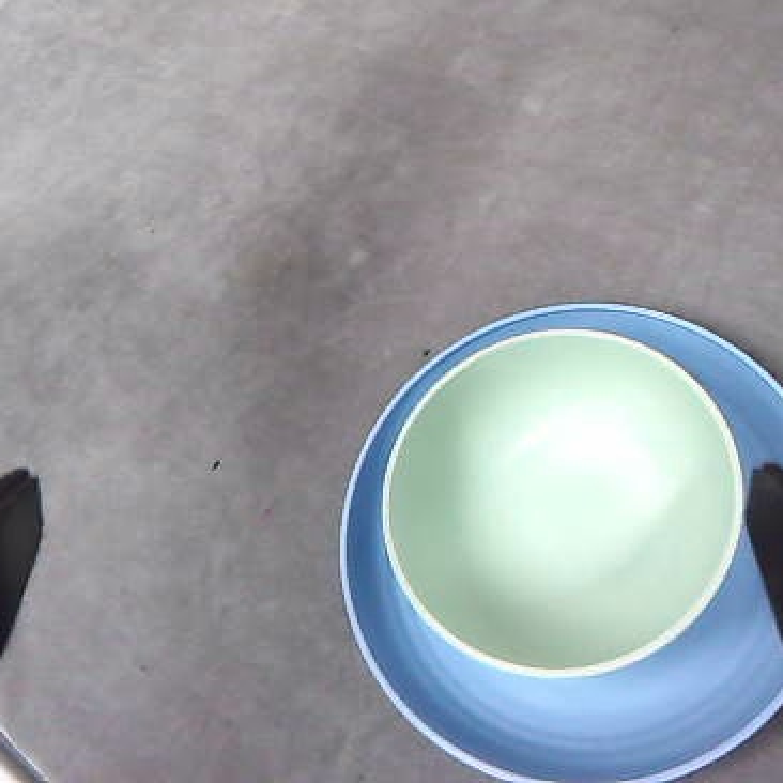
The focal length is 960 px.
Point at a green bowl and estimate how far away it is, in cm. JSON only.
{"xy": [563, 493], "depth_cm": 41.9}
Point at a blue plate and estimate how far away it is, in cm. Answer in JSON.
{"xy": [649, 719], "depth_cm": 35.8}
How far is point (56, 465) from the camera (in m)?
0.524
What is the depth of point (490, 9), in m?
0.619
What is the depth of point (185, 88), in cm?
67.9
